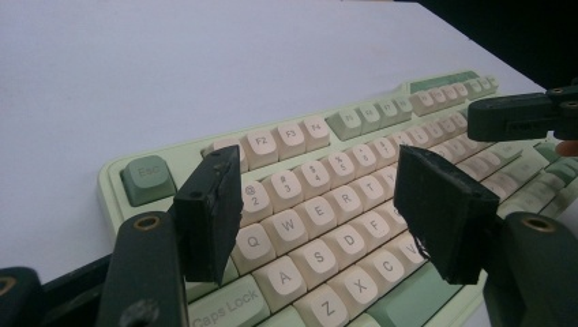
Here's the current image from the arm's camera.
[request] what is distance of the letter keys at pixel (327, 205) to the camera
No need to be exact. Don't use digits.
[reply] Fifteen centimetres.
